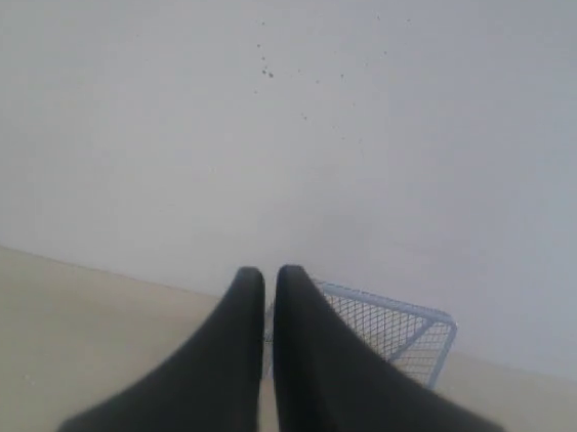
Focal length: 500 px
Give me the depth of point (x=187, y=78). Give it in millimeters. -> Roughly 608 millimeters from the viewpoint.
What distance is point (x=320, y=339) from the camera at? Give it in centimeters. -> Somewhere near 8.4 centimeters.
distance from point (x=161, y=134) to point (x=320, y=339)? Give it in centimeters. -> The distance is about 58.3 centimeters.
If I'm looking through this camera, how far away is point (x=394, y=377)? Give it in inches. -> Close to 2.9 inches.
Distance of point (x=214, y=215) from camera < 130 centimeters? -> yes
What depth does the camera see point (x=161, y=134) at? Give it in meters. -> It's 0.629 meters away.
